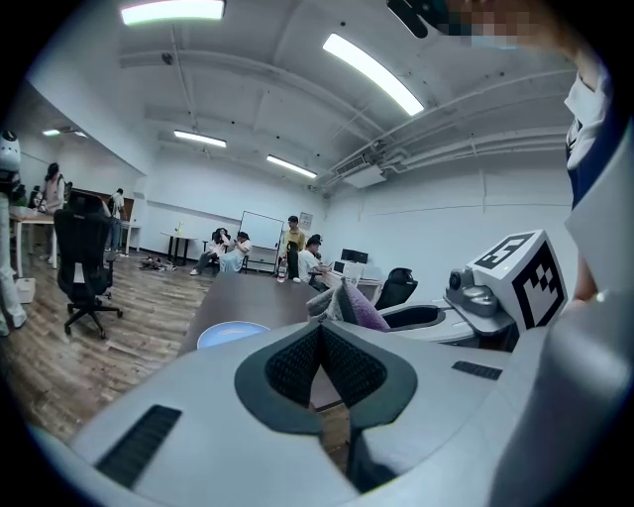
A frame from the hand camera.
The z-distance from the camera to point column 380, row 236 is 129.5 in.
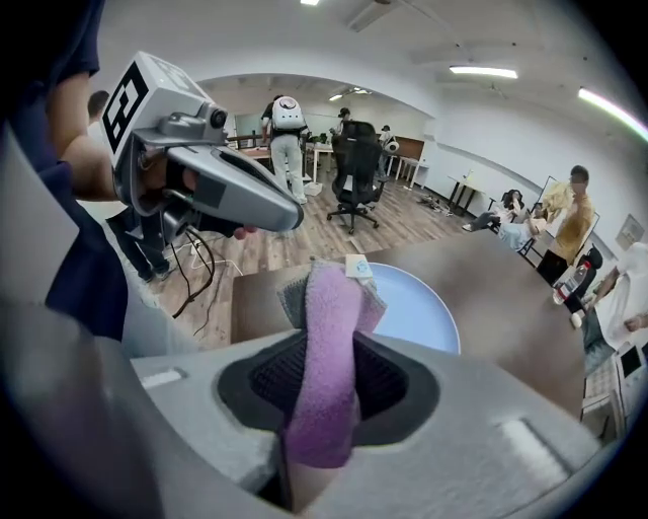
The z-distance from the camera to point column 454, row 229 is 95.0 in.
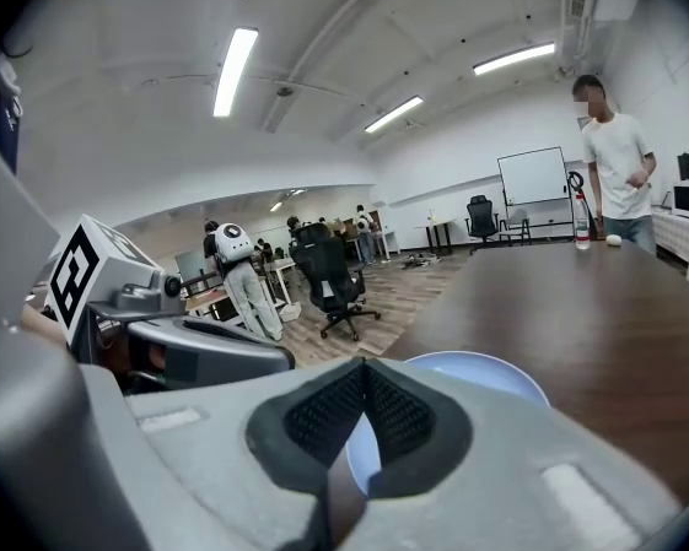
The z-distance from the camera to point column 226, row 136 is 101.5 in.
